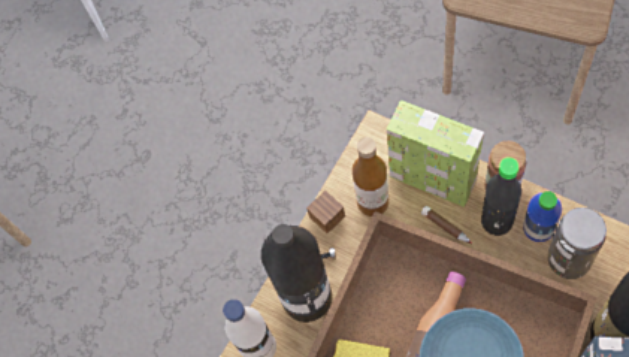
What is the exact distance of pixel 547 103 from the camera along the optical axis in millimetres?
2594

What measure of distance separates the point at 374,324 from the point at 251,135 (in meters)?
1.257

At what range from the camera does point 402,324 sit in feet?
4.888

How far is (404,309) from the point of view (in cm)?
150.0

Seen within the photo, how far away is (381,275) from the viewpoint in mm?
1530

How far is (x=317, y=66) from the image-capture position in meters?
2.735

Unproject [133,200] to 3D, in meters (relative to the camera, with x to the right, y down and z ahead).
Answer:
(-0.523, 0.064, 2.607)

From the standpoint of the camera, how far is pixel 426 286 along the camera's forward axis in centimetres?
151.3

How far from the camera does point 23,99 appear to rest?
2795mm

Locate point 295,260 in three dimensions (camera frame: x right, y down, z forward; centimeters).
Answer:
(-2.7, 12.0, 128.2)

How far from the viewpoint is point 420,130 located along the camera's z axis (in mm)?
1428

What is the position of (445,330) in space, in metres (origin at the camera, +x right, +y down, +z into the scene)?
(0.212, 0.245, 1.393)

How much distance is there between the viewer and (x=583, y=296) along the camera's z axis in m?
1.401
